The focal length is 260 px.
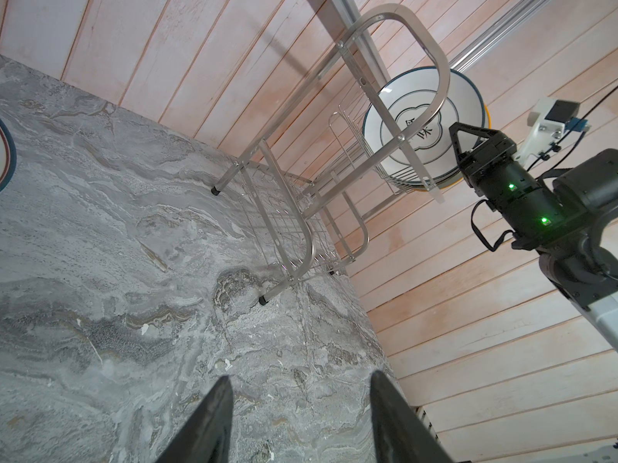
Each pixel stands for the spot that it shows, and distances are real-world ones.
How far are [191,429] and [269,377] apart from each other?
1.196 feet

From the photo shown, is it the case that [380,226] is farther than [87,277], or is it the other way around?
[380,226]

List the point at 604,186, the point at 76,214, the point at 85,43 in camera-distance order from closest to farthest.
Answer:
the point at 76,214, the point at 604,186, the point at 85,43

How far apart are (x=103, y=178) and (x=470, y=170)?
1.721 feet

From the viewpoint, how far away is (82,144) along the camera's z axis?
0.35 m

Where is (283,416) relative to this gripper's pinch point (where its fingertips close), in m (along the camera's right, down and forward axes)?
(-0.035, 0.203, 0.283)

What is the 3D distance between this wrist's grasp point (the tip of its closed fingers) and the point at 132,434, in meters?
0.26

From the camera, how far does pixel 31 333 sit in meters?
0.22

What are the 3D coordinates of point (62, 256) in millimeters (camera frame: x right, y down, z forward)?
(-265, 25, 271)

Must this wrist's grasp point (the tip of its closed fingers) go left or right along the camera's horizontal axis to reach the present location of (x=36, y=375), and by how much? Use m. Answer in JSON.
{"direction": "left", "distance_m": 0.229}

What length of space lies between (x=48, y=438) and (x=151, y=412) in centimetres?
8.0

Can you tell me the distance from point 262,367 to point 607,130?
87.4 centimetres

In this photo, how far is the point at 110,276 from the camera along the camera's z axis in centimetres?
29.5

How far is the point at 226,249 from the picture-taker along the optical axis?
0.47 m

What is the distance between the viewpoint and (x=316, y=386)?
46.0 centimetres

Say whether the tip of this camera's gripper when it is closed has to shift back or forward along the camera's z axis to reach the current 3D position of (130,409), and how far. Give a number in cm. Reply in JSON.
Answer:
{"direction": "forward", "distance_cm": 15.5}

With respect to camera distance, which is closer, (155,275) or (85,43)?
(155,275)

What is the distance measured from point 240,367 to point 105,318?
17.9cm

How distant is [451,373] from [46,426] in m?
0.83

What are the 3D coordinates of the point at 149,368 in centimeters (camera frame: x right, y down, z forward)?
(-17.6, 14.1, 27.8)

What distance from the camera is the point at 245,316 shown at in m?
0.42

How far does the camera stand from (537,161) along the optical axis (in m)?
0.39

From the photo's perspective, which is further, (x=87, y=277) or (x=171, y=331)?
(x=171, y=331)

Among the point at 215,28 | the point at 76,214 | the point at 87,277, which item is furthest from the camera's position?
the point at 215,28

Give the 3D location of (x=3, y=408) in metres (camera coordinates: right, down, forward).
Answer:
(-0.237, 0.128, 0.190)

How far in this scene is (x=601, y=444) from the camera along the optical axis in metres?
0.57

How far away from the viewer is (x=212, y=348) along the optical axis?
0.34 meters
